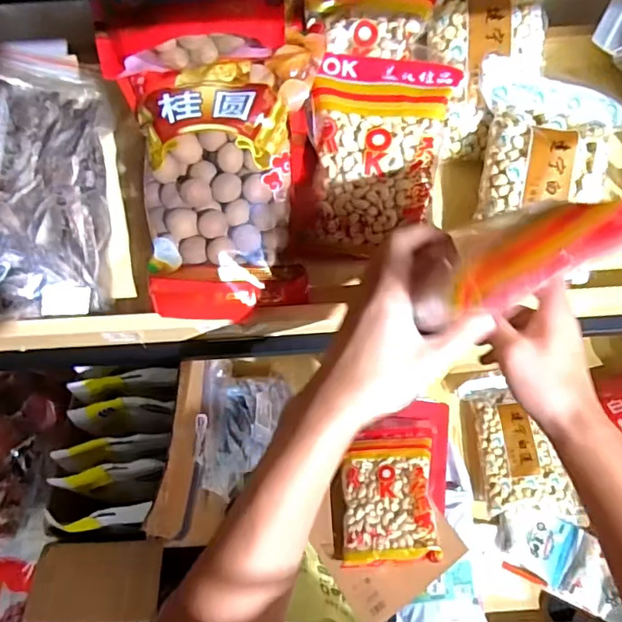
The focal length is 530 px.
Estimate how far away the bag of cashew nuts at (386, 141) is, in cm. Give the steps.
Edge pixels: (368, 56), (368, 252)
Actual span ≈ 20.1 cm
Span in pixels = 252 - 56 = 196 px
Distance = focal length · actual span / span in pixels = 530 · 20.1 / 196 = 54.4 cm
